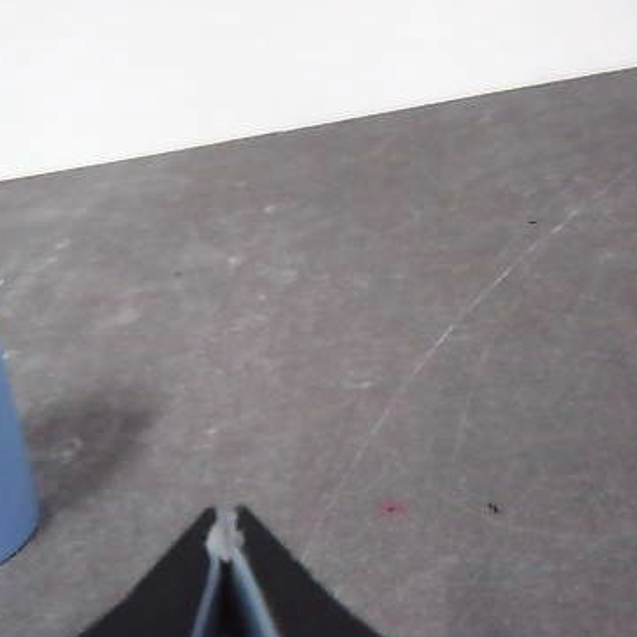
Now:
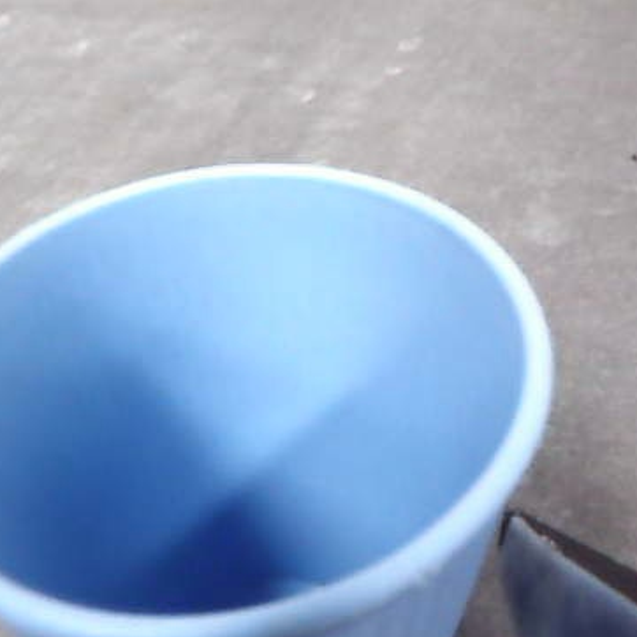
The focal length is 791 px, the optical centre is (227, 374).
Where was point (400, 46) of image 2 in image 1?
[57, 246]
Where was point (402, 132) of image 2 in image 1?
[54, 289]
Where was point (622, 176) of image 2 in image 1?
[168, 284]
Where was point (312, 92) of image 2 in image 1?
[3, 280]
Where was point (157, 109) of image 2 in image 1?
out of view
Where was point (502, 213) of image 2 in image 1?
[105, 314]
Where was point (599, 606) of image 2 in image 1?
on the gripper
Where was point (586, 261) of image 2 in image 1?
[145, 325]
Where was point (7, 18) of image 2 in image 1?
out of view
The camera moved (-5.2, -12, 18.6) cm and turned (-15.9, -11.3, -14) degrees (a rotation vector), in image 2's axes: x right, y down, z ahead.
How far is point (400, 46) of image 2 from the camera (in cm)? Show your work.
Same point in image 1: (57, 246)
Lens distortion: small
Corrected for the turn = (57, 246) rotated by (15.9, 11.3, 14) degrees = (273, -12)
Parallax in x = 273 - 400 = -127 px
Pixels from centre = 273 - 227 = 46 px
Depth = (focal length * move right - pixels from centre * move ahead) / parallax = (791 * (-5.2) - 46 * 18.6) / (-127) = (-4113.2 - 855.6) / (-127) = -4968.8 / (-127) = 39.1 cm
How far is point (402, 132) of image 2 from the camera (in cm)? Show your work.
Same point in image 1: (54, 289)
Lens distortion: small
Corrected for the turn = (54, 289) rotated by (15.9, 11.3, 14) degrees = (260, 36)
Parallax in x = 260 - 402 = -142 px
Pixels from centre = 260 - 227 = 33 px
Depth = (focal length * move right - pixels from centre * move ahead) / parallax = (791 * (-5.2) - 33 * 18.6) / (-142) = (-4113.2 - 613.8) / (-142) = -4727 / (-142) = 33.3 cm
